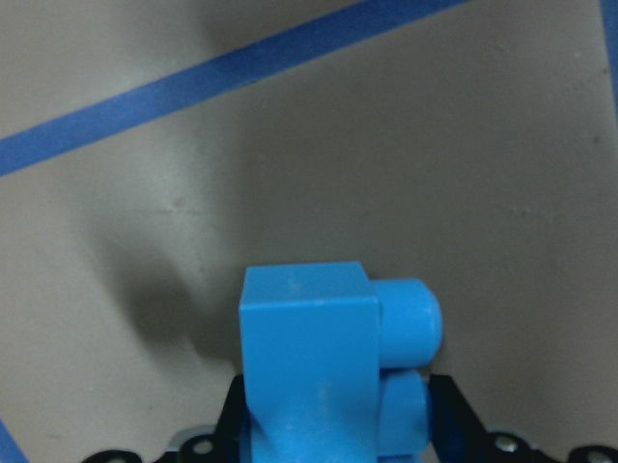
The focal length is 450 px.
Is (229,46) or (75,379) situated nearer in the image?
(229,46)

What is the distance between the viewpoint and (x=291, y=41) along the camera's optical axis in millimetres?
129

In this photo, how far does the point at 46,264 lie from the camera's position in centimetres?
14.3

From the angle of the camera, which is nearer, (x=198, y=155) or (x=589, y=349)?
(x=198, y=155)

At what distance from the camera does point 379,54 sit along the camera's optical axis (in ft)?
0.430

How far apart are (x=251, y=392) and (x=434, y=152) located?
9.0 centimetres

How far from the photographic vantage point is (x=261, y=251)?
14.6 cm

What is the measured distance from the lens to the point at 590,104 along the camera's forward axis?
13.8cm

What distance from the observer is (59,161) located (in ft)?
0.440

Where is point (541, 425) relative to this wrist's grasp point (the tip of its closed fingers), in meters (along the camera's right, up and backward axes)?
(0.075, -0.016, -0.011)

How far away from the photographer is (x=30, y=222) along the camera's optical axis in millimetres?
139

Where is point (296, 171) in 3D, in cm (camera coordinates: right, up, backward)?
(-0.5, 1.9, -13.9)

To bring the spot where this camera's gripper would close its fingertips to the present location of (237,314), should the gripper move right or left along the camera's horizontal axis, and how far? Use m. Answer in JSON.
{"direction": "left", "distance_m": 0.038}

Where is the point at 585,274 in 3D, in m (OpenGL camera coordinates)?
(0.094, -0.014, -0.154)

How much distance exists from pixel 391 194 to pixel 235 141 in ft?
0.169

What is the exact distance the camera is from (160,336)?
0.152 m

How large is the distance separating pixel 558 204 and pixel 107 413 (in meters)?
0.170

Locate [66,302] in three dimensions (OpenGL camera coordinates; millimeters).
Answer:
(-80, -23, -147)

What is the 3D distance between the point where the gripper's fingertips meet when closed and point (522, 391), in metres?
0.066

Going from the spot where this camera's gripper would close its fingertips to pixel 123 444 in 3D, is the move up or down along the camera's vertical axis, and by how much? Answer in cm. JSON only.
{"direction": "down", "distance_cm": 1.9}

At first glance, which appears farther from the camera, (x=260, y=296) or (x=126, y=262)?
(x=126, y=262)

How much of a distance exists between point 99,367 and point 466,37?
0.522 feet

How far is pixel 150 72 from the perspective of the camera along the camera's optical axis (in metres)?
0.129

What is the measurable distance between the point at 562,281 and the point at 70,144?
0.165m
